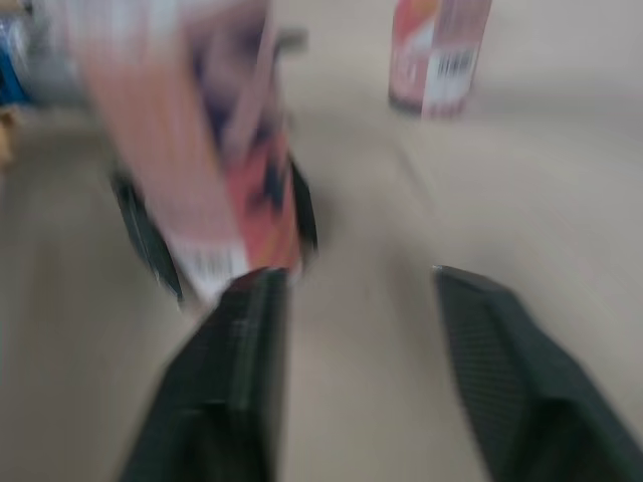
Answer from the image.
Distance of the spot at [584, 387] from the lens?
about 2.4 in

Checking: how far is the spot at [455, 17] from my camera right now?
about 10.4 in

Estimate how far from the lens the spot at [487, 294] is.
about 3.0 in

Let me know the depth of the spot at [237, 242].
about 6.9 in

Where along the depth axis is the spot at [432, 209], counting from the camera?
about 10.8 in

